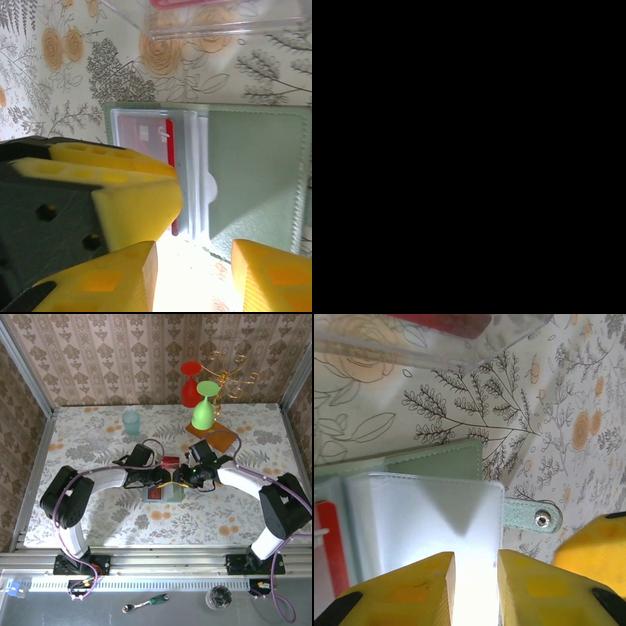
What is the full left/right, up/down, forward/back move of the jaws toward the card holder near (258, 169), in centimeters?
3.6 cm right; 0.7 cm up; 5.2 cm forward
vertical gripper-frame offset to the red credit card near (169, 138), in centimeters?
1.2 cm up
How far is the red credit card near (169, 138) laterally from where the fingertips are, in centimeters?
1.5 cm left
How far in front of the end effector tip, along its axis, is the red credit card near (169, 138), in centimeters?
roughly 8.5 cm
